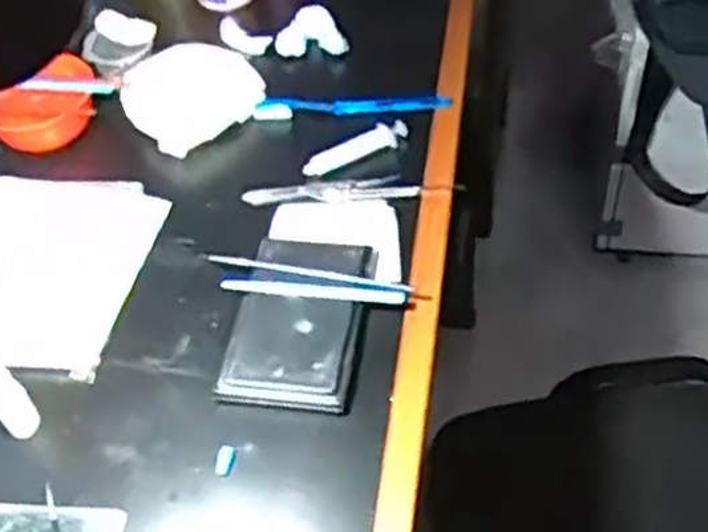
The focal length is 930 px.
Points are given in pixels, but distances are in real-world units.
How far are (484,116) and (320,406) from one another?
1.967 feet

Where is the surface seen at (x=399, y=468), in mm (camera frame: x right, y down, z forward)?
(31, 139, 643)

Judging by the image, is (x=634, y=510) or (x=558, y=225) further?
(x=558, y=225)

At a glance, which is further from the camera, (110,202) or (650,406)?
(650,406)

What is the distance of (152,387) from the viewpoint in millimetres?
709

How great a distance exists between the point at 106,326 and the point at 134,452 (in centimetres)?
13.0

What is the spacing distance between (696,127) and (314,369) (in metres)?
0.970

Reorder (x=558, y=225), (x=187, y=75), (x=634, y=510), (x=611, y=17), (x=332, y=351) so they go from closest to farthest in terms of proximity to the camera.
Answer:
(x=332, y=351) < (x=187, y=75) < (x=634, y=510) < (x=611, y=17) < (x=558, y=225)

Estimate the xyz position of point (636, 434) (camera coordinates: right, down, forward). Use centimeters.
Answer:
(31.3, 18.6, 102.6)

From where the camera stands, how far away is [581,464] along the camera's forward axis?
1024 millimetres

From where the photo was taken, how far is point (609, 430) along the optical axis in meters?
1.032

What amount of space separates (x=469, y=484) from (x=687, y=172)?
0.749 m

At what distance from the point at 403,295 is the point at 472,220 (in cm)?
52.1

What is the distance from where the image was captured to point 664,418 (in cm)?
104.2

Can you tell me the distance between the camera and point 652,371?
43.43 inches

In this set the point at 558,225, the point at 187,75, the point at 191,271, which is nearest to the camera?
the point at 191,271

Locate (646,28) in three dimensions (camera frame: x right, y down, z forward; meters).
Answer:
(0.438, -0.356, 1.391)

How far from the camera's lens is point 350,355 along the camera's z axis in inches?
27.63

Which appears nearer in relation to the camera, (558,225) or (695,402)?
(695,402)

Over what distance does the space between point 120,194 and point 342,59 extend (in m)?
0.285

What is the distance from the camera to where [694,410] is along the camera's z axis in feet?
3.450

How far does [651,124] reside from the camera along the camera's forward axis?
1.521 m

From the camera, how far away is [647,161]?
1.590 m
